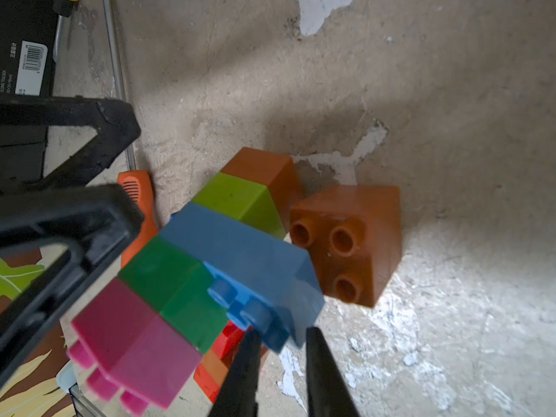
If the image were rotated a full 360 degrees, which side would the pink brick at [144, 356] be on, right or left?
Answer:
Left
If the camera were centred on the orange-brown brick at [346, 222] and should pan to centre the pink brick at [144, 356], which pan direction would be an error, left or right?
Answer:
Right
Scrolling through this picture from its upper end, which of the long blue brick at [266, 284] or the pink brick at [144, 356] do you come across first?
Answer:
The long blue brick
